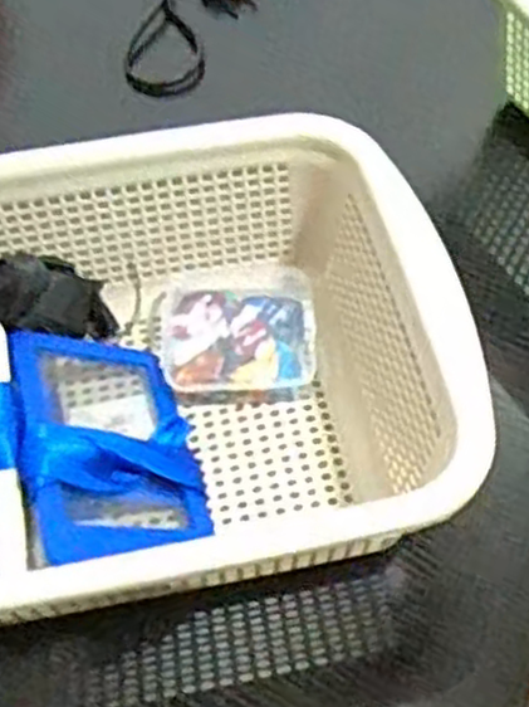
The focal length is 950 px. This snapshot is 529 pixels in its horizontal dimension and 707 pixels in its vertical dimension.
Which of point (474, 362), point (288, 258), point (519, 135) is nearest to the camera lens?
point (474, 362)

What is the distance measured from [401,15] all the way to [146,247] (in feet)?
1.098

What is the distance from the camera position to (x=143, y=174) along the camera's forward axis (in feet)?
1.331

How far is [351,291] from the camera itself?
417mm

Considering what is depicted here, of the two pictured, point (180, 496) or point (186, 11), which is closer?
point (180, 496)

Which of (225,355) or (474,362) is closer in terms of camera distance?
(474,362)

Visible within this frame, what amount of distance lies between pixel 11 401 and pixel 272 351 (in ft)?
0.368

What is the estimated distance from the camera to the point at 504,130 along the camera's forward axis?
0.530m

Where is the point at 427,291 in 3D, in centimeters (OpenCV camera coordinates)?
(5.9, -2.3, 34.5)

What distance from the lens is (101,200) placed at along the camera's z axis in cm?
40.8

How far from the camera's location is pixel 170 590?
1.106 feet

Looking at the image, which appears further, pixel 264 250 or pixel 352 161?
pixel 264 250

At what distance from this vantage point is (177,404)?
401 mm

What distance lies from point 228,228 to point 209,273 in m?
0.025

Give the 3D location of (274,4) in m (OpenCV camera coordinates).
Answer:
(0.006, -0.226, 0.614)

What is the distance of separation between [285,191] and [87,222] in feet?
0.289

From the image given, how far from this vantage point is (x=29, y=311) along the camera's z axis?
1.250ft

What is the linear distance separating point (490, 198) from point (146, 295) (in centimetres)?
21.8

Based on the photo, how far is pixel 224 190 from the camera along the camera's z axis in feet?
1.366

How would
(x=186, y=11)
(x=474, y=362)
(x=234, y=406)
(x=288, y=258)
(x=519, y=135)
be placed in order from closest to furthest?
(x=474, y=362) → (x=234, y=406) → (x=288, y=258) → (x=519, y=135) → (x=186, y=11)

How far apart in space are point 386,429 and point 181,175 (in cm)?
13.9

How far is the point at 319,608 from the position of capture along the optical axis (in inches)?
14.00

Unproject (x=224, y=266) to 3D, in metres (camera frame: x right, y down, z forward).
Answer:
(-0.019, -0.041, 0.441)
